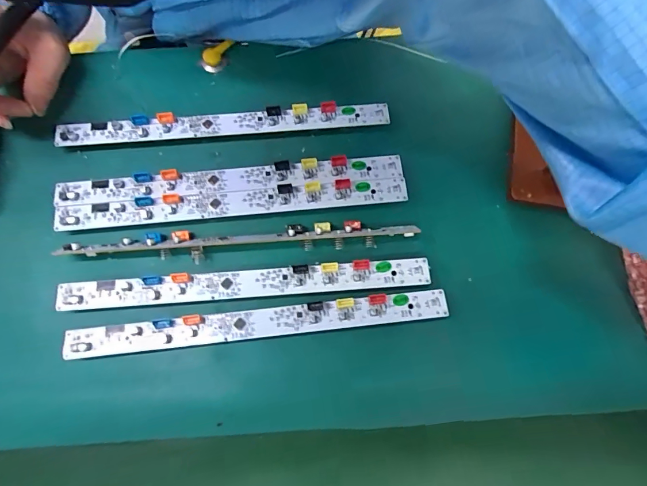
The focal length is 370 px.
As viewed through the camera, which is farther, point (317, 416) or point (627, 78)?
point (317, 416)

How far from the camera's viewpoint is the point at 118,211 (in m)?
0.309

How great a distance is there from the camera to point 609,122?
0.181 meters

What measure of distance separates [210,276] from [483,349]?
24.0cm

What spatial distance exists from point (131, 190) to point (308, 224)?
151mm

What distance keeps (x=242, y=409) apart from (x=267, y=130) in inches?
9.07

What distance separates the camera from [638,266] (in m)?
0.304

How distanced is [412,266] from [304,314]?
0.306 ft

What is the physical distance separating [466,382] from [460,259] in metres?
0.106

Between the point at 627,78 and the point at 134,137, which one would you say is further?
the point at 134,137

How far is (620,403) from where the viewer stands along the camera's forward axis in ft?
0.929

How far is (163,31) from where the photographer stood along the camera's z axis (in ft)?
1.124

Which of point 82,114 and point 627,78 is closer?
point 627,78

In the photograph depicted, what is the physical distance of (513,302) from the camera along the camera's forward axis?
1.052 feet

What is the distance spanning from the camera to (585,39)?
0.163 metres

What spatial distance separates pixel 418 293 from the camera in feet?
0.964

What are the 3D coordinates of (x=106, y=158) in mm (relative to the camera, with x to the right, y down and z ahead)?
(-194, -75, 334)

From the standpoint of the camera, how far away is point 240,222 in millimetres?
320

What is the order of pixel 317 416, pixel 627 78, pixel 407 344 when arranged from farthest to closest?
1. pixel 407 344
2. pixel 317 416
3. pixel 627 78

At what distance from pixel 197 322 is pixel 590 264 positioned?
318 millimetres

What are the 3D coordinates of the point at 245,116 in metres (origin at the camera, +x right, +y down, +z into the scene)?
(-0.069, -0.112, 0.332)

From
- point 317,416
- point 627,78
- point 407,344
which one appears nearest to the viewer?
point 627,78

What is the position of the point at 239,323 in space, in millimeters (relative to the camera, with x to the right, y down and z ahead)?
(-65, 62, 287)
